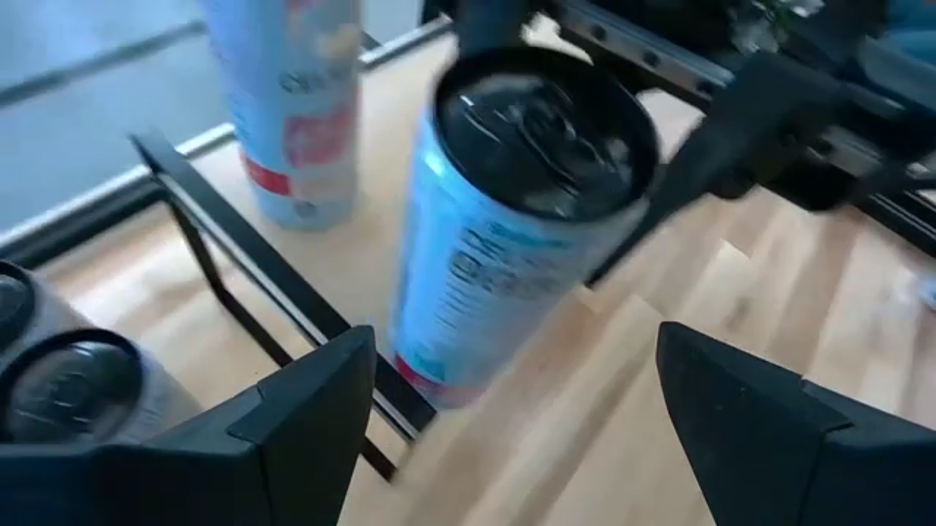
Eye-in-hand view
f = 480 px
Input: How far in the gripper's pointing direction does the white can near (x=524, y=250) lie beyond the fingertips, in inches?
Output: ~0.3 inches.
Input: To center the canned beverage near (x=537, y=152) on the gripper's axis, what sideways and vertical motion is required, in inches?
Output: Right by 0.2 inches; up by 1.7 inches.
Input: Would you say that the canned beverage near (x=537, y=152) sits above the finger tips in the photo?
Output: Yes.
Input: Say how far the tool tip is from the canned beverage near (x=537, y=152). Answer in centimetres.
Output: ~4.6 centimetres.
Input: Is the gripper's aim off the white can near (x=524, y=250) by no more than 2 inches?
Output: Yes.
